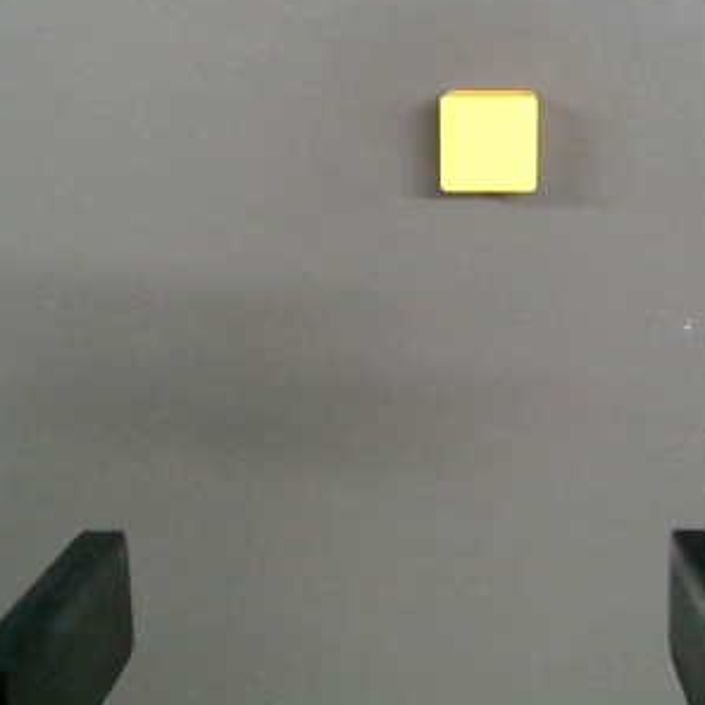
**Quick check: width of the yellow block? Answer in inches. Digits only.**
1.9

